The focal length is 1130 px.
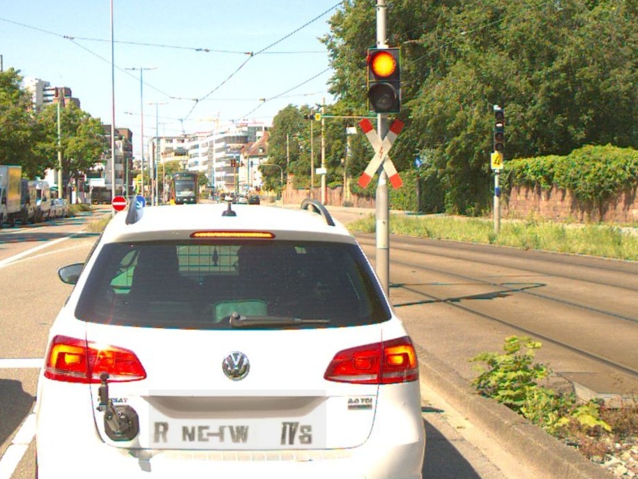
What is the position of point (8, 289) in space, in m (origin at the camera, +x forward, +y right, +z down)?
(17.72, -4.98, 0.77)

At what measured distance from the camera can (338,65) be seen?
61.4 metres

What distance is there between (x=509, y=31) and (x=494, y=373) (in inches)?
1742

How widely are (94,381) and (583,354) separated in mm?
6301

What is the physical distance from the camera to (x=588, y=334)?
1114 centimetres

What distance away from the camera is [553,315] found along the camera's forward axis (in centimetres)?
1271

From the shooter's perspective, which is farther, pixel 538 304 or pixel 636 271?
pixel 636 271

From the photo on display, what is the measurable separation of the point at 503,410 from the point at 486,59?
45267mm

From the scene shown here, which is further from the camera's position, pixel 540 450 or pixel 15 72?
pixel 15 72

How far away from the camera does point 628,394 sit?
7.91 m

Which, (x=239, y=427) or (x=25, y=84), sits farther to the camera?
(x=25, y=84)

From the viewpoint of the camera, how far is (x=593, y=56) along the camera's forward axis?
50.9 m

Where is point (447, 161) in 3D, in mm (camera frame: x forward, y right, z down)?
(54095, 6069, -3540)

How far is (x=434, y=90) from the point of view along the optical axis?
175 ft

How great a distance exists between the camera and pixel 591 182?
40254 mm

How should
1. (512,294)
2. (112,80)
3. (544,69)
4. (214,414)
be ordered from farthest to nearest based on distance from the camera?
(544,69), (112,80), (512,294), (214,414)

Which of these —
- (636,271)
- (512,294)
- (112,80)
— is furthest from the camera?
(112,80)

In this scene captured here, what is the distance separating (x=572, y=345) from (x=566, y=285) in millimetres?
6313

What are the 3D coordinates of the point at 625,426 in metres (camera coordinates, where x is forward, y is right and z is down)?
(7.63, 1.98, 1.16)

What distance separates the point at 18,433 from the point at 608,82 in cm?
4646

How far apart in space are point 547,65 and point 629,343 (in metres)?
43.2

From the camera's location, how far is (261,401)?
4.45 metres

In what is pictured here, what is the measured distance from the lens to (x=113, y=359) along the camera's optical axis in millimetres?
4594
